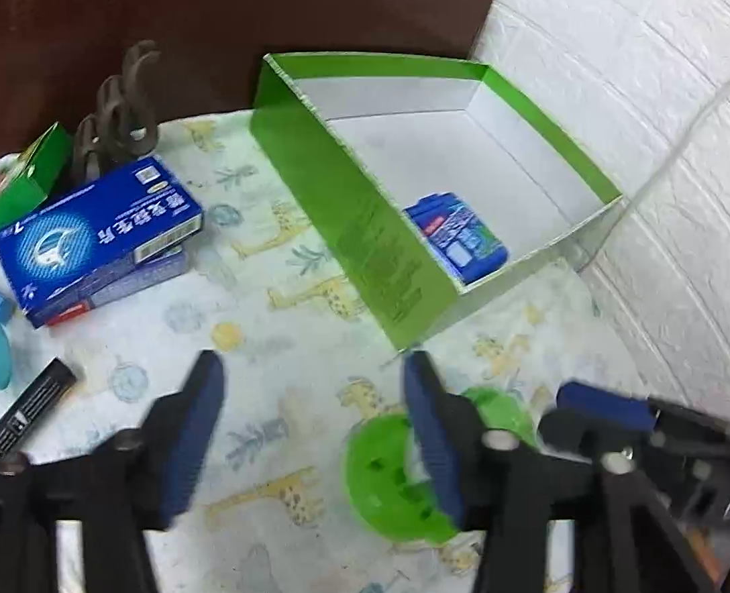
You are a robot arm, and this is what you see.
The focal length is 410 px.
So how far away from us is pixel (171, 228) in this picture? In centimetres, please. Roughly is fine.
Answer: It's 18 centimetres away.
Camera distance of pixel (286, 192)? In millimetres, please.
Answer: Somewhere near 267 millimetres.
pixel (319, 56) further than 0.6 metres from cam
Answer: nope
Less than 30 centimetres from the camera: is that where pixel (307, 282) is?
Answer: yep
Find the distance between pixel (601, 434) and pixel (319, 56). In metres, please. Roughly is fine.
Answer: That's roughly 0.29 metres.
